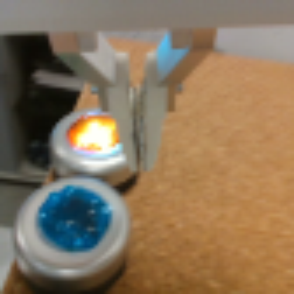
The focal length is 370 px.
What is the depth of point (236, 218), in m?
0.278
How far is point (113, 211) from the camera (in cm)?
23.5
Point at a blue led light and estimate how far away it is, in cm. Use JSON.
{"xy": [71, 218], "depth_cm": 22.9}
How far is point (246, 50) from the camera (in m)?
0.611
